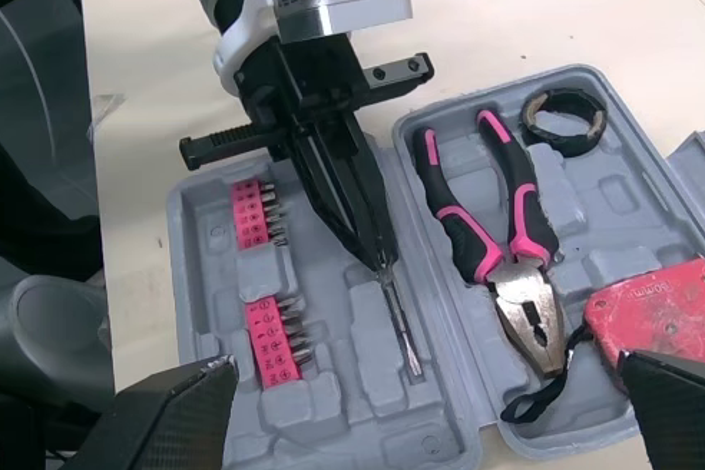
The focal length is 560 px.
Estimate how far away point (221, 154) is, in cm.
25.9
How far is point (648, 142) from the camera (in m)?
0.280
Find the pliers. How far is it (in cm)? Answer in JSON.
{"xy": [522, 291], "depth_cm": 25.5}
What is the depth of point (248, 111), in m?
0.260
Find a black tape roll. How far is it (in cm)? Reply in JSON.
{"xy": [566, 101], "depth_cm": 31.2}
